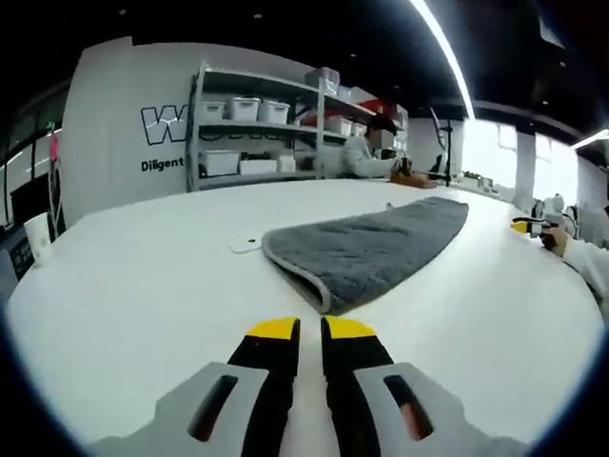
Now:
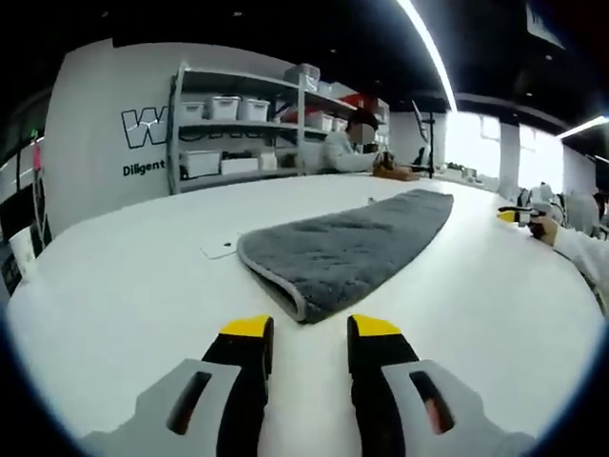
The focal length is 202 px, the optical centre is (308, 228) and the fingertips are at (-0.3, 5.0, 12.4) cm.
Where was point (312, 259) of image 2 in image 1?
[335, 257]
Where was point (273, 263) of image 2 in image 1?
[299, 258]
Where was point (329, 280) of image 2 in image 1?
[352, 276]
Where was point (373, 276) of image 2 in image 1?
[391, 275]
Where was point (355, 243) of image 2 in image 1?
[375, 244]
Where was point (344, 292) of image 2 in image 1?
[365, 287]
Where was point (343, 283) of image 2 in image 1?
[364, 279]
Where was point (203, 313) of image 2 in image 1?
[227, 309]
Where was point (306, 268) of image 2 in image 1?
[330, 264]
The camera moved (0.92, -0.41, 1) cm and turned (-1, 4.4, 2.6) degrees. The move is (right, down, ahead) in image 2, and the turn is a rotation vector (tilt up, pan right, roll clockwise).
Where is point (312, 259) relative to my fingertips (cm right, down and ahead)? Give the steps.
Same point in image 1: (335, 257)
Lens distortion: small
Corrected for the turn = (335, 257) rotated by (1, -4.4, -2.6) degrees = (320, 252)
Parallax in x = 320 − 312 = 8 px, too small to triangulate
Depth by eye ≈ 19.3 cm
Right of the camera = (x − centre x) × depth ÷ focal length = (312 − 308) × 19.3 ÷ 202 = 0.4 cm
Down from the camera = (y − centre y) × depth ÷ focal length = (259 − 228) × 19.3 ÷ 202 = 3.0 cm
Offset = (right, down, depth) − fingertips = (0.4, 3.0, 19.3) − (-0.3, 5.0, 12.4) = (0.7, -2.0, 6.9) cm
Between the fingers? no
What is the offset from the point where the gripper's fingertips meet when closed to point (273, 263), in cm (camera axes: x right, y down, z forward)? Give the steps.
Same point in image 1: (299, 258)
Lens distortion: small
Corrected for the turn = (299, 258) rotated by (1, -4.4, -2.6) degrees = (285, 255)
Parallax in x = 285 − 273 = 12 px
Pixels from centre = 285 − 308 = -23 px
Depth = (focal length × move right − pixels from centre × move ahead) ÷ parallax = (202 × 0.92 − (-23) × 1) ÷ 12 = (185.84 − (-23)) ÷ 12 = 208.84 ÷ 12 = 17.4 cm
Right of the camera = (x − centre x) × depth ÷ focal length = (273 − 308) × 17.4 ÷ 202 = -3.0 cm
Down from the camera = (y − centre y) × depth ÷ focal length = (263 − 228) × 17.4 ÷ 202 = 3.0 cm
Offset = (right, down, depth) − fingertips = (-3.0, 3.0, 17.4) − (-0.3, 5.0, 12.4) = (-2.7, -2.0, 5.0) cm
Between the fingers? no
